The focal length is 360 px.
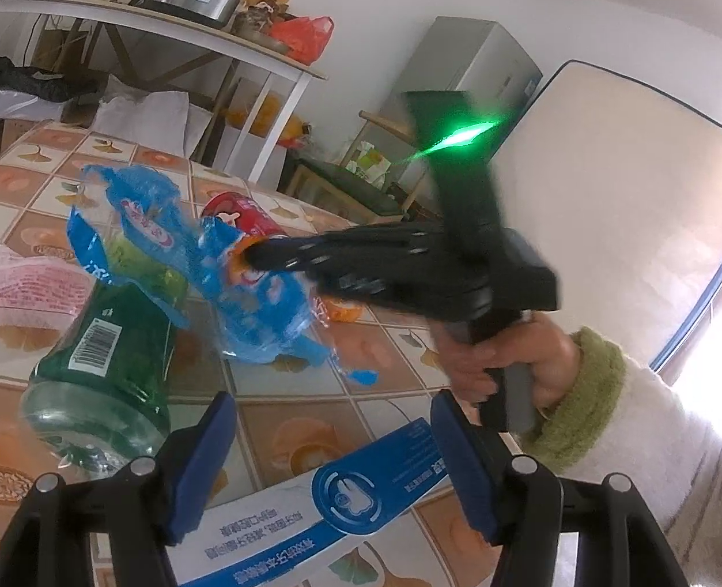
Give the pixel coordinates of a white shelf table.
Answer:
(132, 17)

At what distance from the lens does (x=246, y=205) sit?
30.6 cm

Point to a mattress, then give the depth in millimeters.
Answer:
(622,201), 1318 millimeters

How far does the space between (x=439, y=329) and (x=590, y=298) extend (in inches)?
60.22

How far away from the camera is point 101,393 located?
95 mm

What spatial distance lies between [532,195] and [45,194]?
6.453ft

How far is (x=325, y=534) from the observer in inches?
5.11

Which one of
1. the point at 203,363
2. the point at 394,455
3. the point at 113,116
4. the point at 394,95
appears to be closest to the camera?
the point at 394,455

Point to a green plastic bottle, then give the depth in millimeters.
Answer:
(114, 362), 108 millimeters

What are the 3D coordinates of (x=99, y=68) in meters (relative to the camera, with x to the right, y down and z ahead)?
(-1.390, -1.268, 1.245)

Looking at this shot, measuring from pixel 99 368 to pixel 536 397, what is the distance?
23.8 cm

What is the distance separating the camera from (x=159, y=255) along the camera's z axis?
154mm

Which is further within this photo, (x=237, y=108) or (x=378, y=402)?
(x=237, y=108)

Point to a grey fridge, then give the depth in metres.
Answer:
[472,68], 1.658 metres

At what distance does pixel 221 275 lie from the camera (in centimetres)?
19.7

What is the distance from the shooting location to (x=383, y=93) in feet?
7.27

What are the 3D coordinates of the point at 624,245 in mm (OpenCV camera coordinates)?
(1210, -232, 1281)

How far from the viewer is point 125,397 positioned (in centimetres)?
10.2

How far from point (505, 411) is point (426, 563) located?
0.361 feet

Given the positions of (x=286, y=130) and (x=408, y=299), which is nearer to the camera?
(x=408, y=299)

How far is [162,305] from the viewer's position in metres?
0.15

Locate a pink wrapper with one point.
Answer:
[16, 293]
